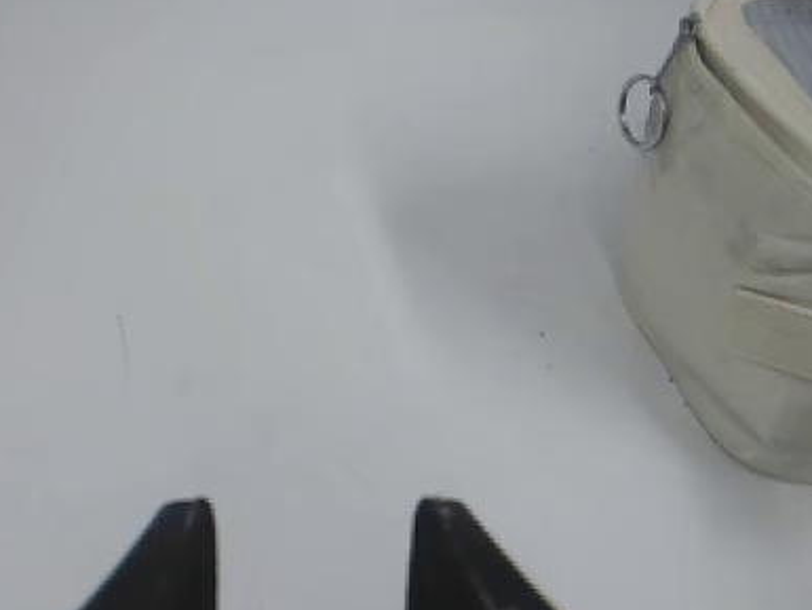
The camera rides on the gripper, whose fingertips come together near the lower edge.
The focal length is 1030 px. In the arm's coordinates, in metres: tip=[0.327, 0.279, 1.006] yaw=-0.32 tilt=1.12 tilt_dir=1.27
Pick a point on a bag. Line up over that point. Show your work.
Bag: at (791, 309)
Going straight down, the gripper lands: below the picture
Offset right in the picture: about 0.156 m
Offset up in the picture: about 0.174 m
Picture right, in the arm's axes = (cos(yaw), sin(yaw)) = (cos(-0.32), sin(-0.32)) = (0.949, -0.315)
Picture up, in the arm's axes = (-sin(yaw), cos(yaw)) = (0.315, 0.949)
Move = offset right * picture right + offset up * picture up = 0.156 * (0.949, -0.315) + 0.174 * (0.315, 0.949) = (0.203, 0.116) m
New position = tip + move = (0.327, 0.279) + (0.203, 0.116) = (0.530, 0.395) m
Length of the move = sqrt(0.203^2 + 0.116^2) = 0.234 m
Lined up already (within 0.02 m)? 0.234 >= 0.02, so no
